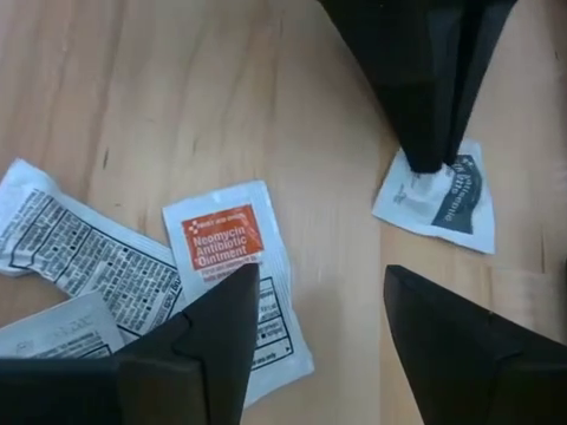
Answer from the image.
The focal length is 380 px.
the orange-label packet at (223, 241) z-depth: 4.5 in
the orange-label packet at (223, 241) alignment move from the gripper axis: 1.1 in left and 0.3 in up
